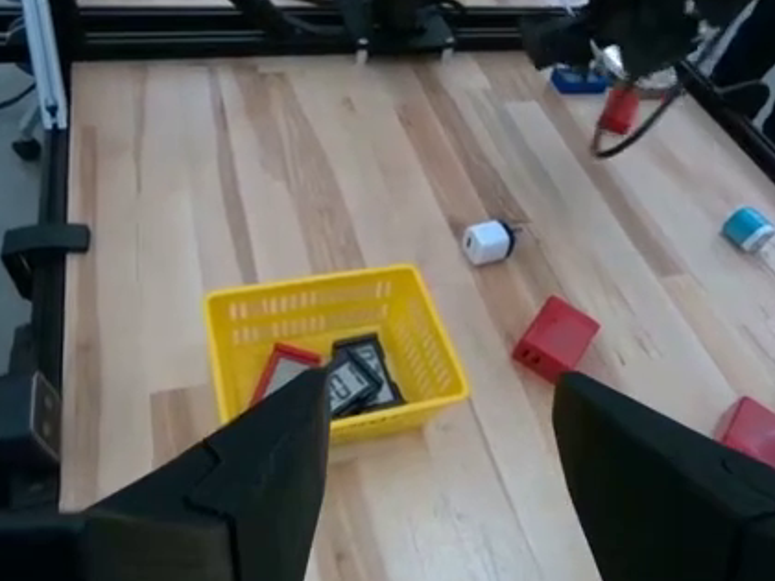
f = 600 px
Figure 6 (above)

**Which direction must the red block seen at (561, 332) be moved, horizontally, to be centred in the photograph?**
Left

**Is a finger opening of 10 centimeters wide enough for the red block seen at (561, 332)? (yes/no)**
Yes

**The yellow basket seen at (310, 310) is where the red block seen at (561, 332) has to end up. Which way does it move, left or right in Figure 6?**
Left

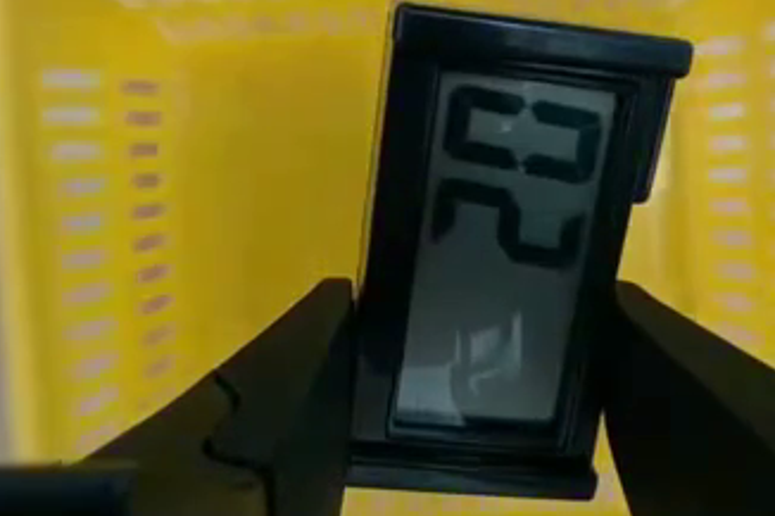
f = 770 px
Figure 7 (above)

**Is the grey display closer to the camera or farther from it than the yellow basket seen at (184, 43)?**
Closer

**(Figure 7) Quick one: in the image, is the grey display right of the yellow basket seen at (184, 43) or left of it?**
Right

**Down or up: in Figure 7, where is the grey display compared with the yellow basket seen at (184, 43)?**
Down

